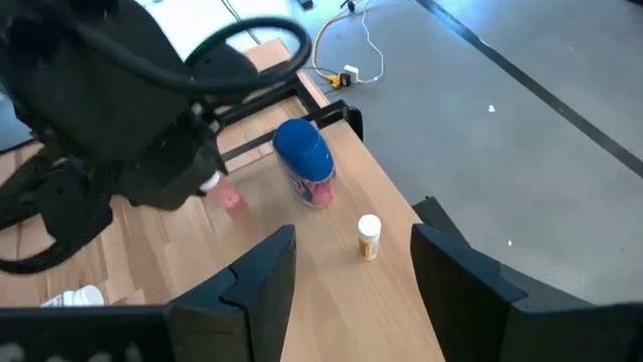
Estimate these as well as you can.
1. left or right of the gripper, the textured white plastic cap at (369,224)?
right
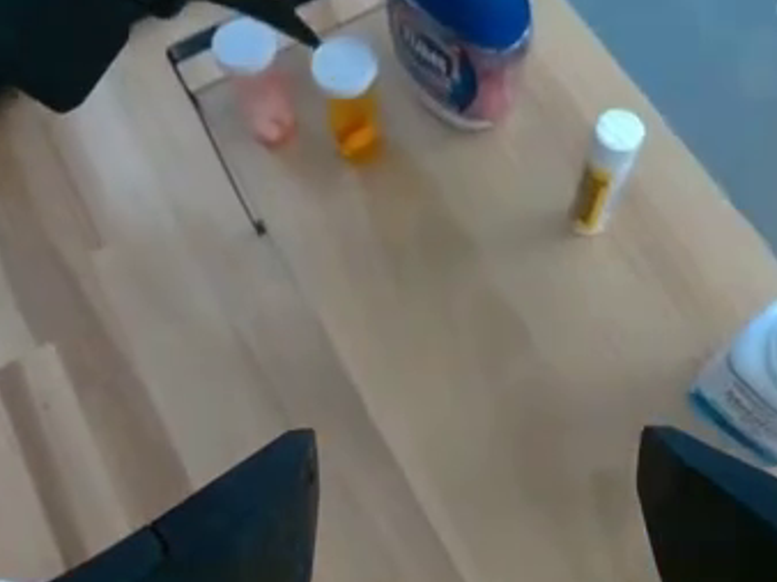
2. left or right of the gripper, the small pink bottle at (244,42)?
left
